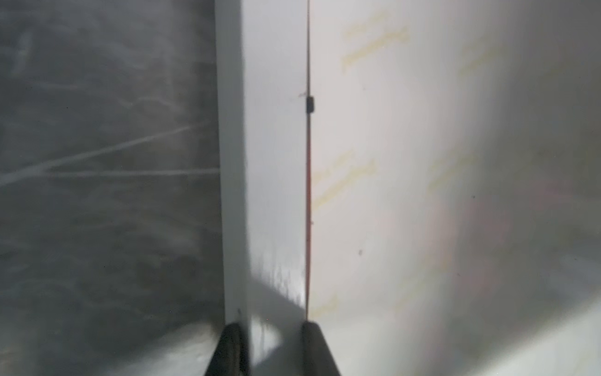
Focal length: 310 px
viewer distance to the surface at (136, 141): 84 mm
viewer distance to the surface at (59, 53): 71 mm
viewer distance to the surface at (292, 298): 89 mm
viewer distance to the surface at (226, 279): 101 mm
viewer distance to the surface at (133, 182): 86 mm
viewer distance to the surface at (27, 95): 70 mm
